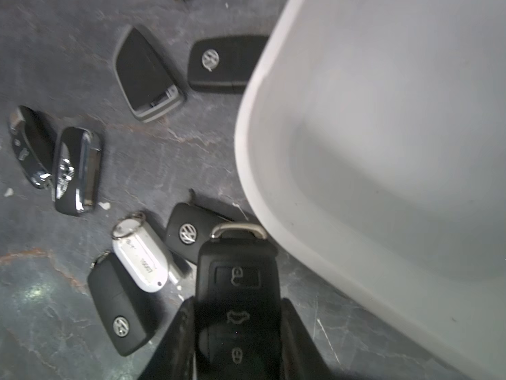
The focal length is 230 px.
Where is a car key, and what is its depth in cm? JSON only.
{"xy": [123, 305], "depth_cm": 15.9}
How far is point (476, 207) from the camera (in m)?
0.120
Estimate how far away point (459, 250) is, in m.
0.121
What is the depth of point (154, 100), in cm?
16.7
